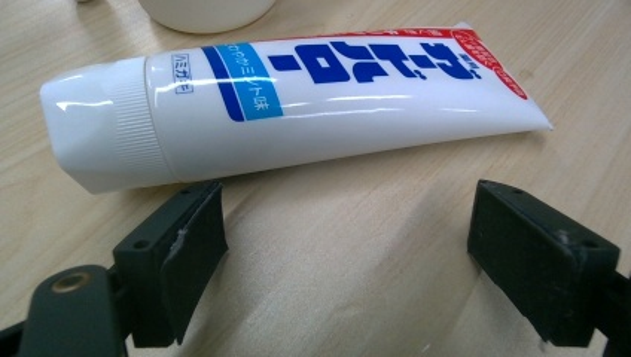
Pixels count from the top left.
### Tell me the distance between the camera and point 17,81.
136 millimetres or so.

### Tell me the distance between the camera and point 237,130.
88 millimetres or so.

### Tell me the distance between the camera and point 609,153.
123 millimetres or so.

### Tell me the distance between the camera and point 314,106.
92 millimetres or so.

### Tell me the distance between the camera and point 52,268.
100 millimetres or so.

### Tell me the distance between the camera and point 322,275.
99 millimetres or so.

### What's the camera depth reading for point 15,186?
Roughly 113 millimetres from the viewpoint.

### Between point 15,186 and point 314,106, how far is it?
Approximately 110 millimetres.

